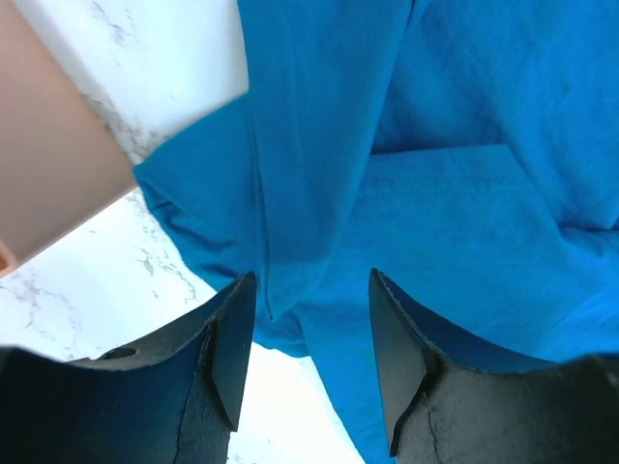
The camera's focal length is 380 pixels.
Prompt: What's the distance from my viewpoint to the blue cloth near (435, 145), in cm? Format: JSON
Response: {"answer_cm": 17.8}

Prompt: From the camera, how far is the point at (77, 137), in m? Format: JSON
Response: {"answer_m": 0.178}

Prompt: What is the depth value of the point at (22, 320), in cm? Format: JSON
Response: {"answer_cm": 27.2}

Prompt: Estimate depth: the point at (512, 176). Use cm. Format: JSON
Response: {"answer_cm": 16.1}

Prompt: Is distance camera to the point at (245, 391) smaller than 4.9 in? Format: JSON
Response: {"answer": false}

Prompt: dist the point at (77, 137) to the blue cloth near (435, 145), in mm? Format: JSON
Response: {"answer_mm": 170}

